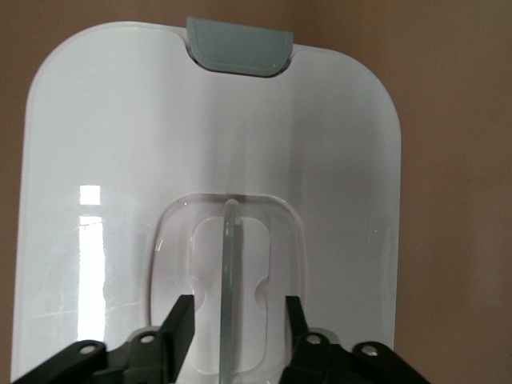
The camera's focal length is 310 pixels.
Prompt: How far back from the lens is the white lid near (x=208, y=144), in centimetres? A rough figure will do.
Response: 19 centimetres

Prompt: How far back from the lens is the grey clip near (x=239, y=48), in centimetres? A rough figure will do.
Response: 19 centimetres

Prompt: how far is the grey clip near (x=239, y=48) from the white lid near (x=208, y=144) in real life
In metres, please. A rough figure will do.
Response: 0.06 metres

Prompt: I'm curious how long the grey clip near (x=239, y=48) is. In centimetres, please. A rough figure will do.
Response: 6 centimetres

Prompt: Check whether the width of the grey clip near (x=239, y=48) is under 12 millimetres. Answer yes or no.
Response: no

